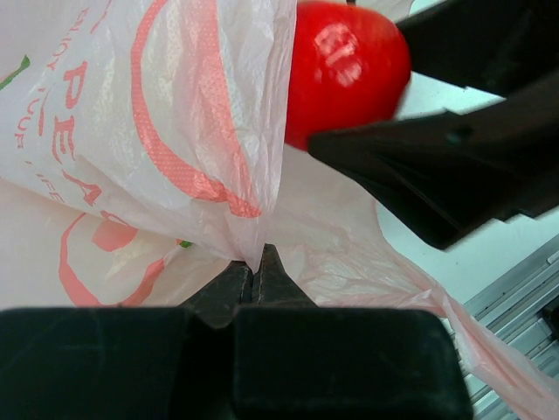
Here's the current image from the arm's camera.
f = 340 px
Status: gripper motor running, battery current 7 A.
Given 20 cm, is the red apple at (345, 66) nearer the camera than that? Yes
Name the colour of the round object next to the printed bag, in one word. Red
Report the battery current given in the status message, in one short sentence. The battery current is 7 A.
Tell me the distance from the camera to point (417, 163). No need to be exact. 13 cm
How far is it from point (504, 71) over to the red apple at (345, 66)? No need to be exact. 9 cm
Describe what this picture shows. A black gripper pinches a white plastic bag with red printing, while a shiny round red object sits beside the bag next to other black gripper fingers.
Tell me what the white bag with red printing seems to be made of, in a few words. Thin plastic
